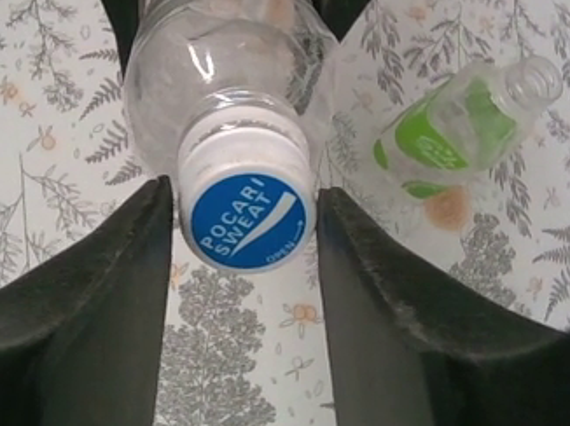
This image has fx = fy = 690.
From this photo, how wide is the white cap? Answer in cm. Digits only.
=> 2.9
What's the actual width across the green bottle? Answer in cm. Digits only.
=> 5.6
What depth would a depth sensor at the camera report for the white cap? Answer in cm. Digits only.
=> 14.0
